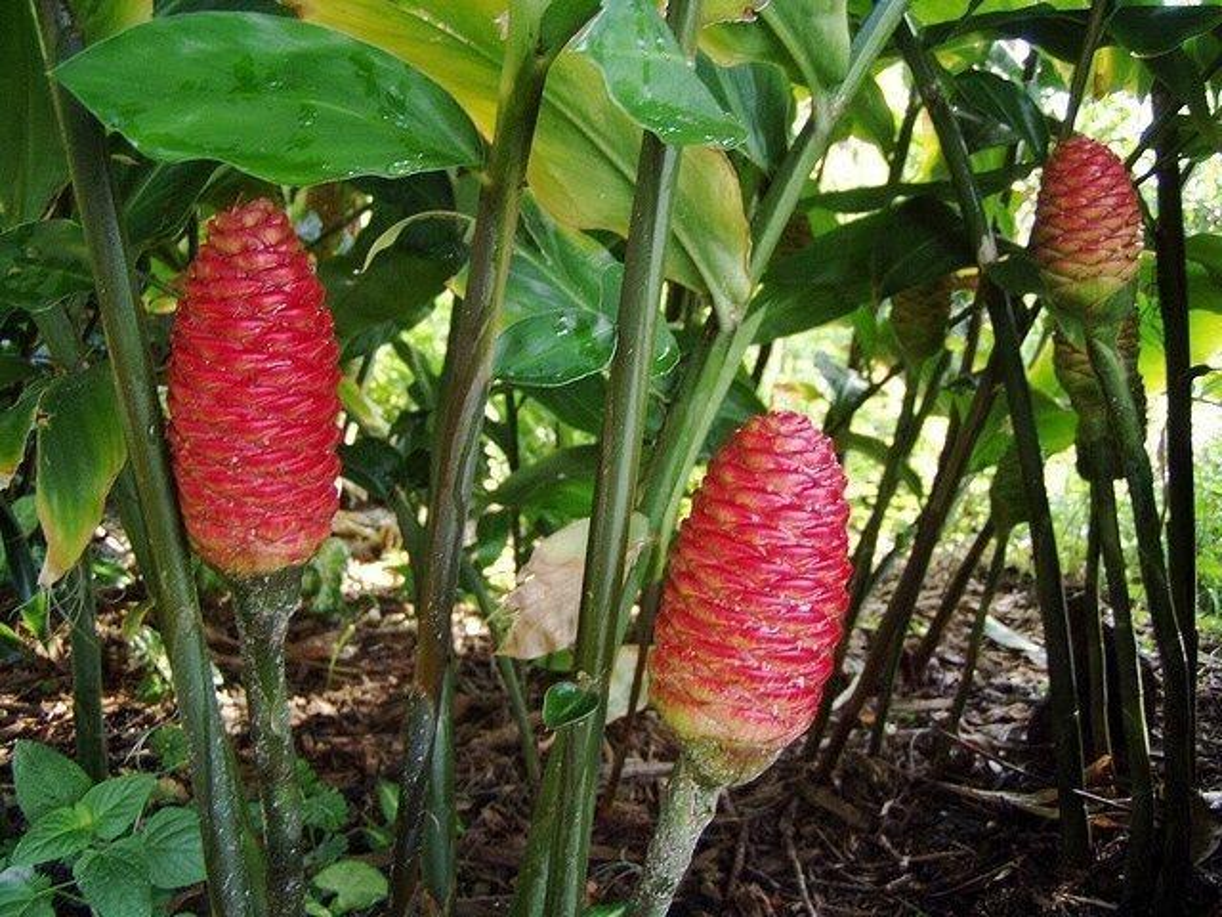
distance from the red ginger cone at <254, 396> to the yellow-green leaf at <75, 463> is roughly 4.9 inches
The yellow-green leaf at <75, 463> measures 1.2 inches across.
The green leaf at <285, 90> sits 21.3 inches from the camera.
The span of the green leaf at <285, 90> from edge to edge is 1.8 inches.
Edge to edge, the red ginger cone at <254, 396> spans 2.0 inches.
Of the green stem at <1028, 461> and the red ginger cone at <254, 396>, the one nearer the lens is the red ginger cone.
